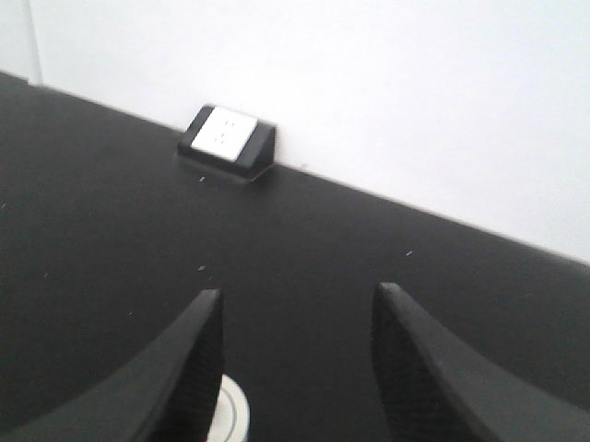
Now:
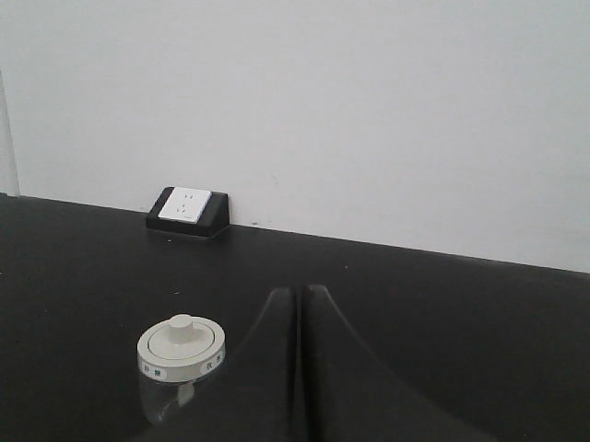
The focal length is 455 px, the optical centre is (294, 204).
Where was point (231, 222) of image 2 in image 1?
[276, 160]
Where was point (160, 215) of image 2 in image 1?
[194, 143]
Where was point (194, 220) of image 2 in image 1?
[234, 157]
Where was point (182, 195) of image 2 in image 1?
[223, 121]
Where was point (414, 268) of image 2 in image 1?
[495, 267]
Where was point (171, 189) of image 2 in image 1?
[211, 109]
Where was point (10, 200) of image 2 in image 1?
[30, 91]
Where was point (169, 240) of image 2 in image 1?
[201, 179]
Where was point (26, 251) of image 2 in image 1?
[38, 173]
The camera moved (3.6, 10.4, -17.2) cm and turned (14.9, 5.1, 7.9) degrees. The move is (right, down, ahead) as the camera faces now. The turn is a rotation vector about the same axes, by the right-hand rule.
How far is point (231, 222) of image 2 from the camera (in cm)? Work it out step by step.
Same point in image 1: (276, 160)
Lens distortion: small
Corrected for the turn = (276, 160) rotated by (-14.9, -5.1, -7.9) degrees = (237, 285)
Shift in y = 285 - 222 = 63 px
Pixels from centre = 285 - 204 = 81 px
Depth = (focal length · move down - pixels from centre · move ahead) / shift = (455 · 10.4 - 81 · (-17.2)) / 63 = (4732 - (-1393.2)) / 63 = 6125.2 / 63 = 97.2 cm
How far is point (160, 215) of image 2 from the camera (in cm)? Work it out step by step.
Same point in image 1: (194, 143)
Lens distortion: small
Corrected for the turn = (194, 143) rotated by (-14.9, -5.1, -7.9) degrees = (151, 279)
Shift in y = 279 - 215 = 64 px
Pixels from centre = 279 - 204 = 75 px
Depth = (focal length · move down - pixels from centre · move ahead) / shift = (455 · 10.4 - 75 · (-17.2)) / 64 = (4732 - (-1290)) / 64 = 6022 / 64 = 94.1 cm
